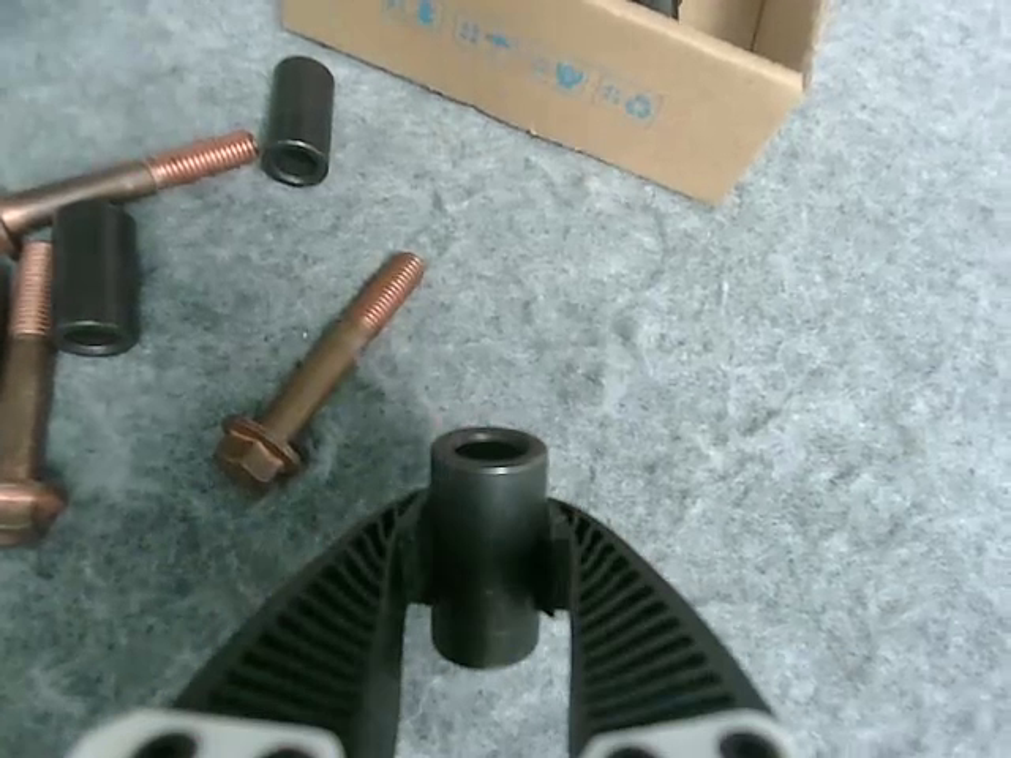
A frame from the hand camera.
true width of the sleeve at 490,474: 21 mm.
the sleeve at 490,474 overall length: 41 mm.
the sleeve at 490,474 depth: 113 mm.
